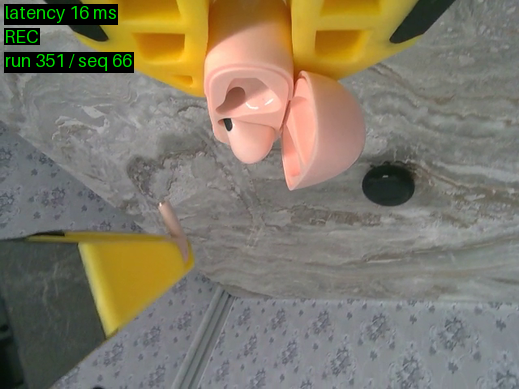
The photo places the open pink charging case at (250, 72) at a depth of 65 mm.
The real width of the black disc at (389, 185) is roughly 49 mm.
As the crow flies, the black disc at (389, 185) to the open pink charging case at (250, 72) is 278 mm.
